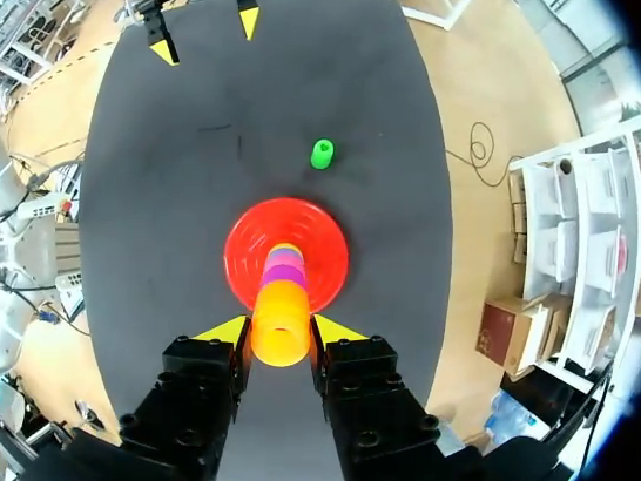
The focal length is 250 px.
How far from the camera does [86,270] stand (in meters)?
0.32

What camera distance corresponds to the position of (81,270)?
1.056 feet

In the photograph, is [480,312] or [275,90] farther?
[480,312]

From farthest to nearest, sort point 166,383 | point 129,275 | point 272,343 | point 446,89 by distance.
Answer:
point 446,89
point 129,275
point 272,343
point 166,383

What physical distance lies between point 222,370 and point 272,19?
0.53m

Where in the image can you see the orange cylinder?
(281, 323)

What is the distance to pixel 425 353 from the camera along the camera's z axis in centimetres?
37.0

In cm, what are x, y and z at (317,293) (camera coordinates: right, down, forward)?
(-0.3, 7.2, 33.1)

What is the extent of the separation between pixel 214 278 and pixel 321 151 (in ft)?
0.77

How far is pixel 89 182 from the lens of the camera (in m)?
0.31

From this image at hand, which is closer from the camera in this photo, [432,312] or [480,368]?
[432,312]

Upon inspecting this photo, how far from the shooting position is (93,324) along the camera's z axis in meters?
0.33

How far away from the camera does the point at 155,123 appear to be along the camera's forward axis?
12.59 inches

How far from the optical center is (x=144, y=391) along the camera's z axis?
0.34 m

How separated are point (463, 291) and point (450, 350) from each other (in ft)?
1.16

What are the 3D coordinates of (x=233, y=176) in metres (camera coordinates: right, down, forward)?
(-0.126, -0.093, 0.336)

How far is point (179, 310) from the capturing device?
33.9 cm

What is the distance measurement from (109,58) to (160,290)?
0.58 m
